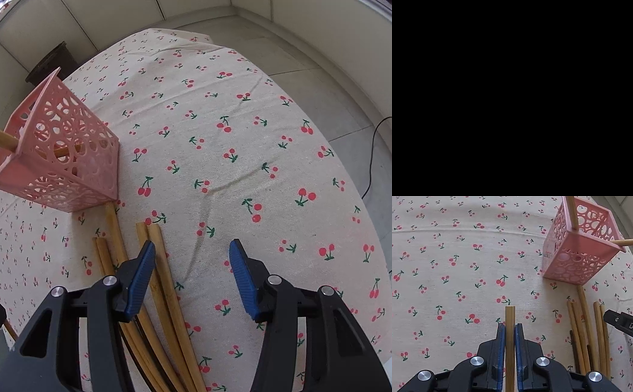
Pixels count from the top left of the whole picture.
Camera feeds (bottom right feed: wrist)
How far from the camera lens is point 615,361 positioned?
206 mm

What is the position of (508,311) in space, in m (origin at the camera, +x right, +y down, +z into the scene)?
(-0.003, 0.014, 0.132)

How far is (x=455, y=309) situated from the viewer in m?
0.199

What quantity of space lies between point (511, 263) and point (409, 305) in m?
0.154

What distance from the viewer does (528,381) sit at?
2.54 inches

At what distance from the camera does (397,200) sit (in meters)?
0.264

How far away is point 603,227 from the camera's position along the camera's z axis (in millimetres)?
195

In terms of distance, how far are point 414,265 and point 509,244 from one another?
5.82 inches

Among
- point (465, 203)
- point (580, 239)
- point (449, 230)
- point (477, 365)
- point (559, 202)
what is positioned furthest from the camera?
point (559, 202)

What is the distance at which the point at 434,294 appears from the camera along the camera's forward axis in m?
0.202

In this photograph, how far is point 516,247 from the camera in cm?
25.5

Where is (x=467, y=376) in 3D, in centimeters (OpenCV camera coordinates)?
(-1.8, 3.5, 6.3)

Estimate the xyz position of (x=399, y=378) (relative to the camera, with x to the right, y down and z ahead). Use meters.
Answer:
(-0.134, 0.103, 0.150)

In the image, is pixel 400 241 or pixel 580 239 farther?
pixel 400 241

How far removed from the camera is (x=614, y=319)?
190mm

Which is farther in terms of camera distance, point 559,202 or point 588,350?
point 559,202

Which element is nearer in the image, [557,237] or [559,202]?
[557,237]

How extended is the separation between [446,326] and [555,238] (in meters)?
0.174

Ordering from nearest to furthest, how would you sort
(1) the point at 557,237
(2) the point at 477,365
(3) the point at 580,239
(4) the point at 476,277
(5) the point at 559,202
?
(2) the point at 477,365 → (3) the point at 580,239 → (1) the point at 557,237 → (4) the point at 476,277 → (5) the point at 559,202

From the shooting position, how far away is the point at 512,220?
27.5cm

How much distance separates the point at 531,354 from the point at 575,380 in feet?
0.087

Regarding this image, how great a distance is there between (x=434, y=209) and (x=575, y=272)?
0.868 feet

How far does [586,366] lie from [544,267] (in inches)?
5.83
